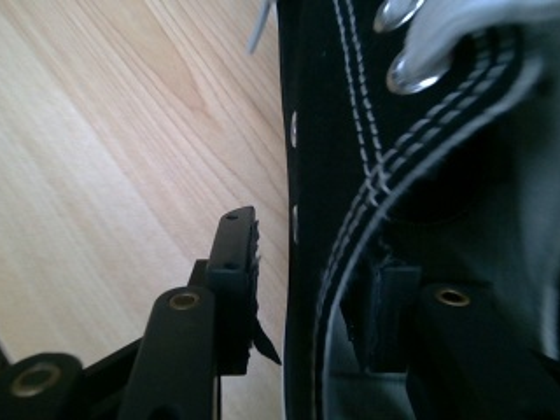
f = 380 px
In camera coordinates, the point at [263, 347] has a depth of 13.3 centimeters.
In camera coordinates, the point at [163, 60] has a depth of 14.4 centimeters.
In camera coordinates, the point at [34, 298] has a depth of 14.5 centimeters.
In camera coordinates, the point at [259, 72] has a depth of 13.9 centimeters.
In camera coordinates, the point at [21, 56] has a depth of 15.2 centimeters.
